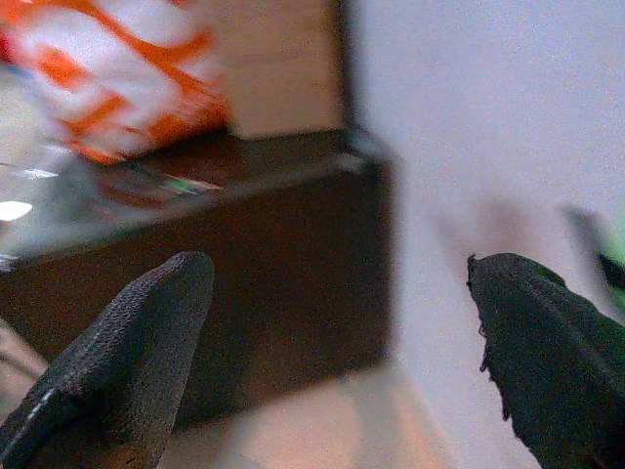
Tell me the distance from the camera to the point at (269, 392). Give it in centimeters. The point at (269, 392) appears at a camera distance of 85.4 centimetres.
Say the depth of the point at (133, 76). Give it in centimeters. The point at (133, 76) has a depth from the camera of 58.9 centimetres.
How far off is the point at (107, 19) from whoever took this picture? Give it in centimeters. The point at (107, 19) lies at roughly 54.2 centimetres from the camera.
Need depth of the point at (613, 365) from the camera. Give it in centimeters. Seen from the camera, the point at (613, 365) lies at a depth of 6.0 centimetres.
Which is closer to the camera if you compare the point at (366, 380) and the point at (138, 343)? Of the point at (366, 380) and the point at (138, 343), nearest the camera position is the point at (138, 343).
